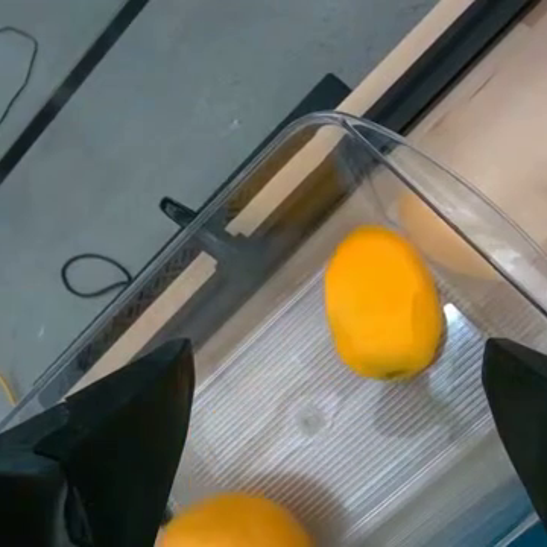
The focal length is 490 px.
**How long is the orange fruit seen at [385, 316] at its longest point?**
0.072 meters

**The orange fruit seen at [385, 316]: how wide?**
0.050 meters

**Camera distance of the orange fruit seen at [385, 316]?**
0.217 meters

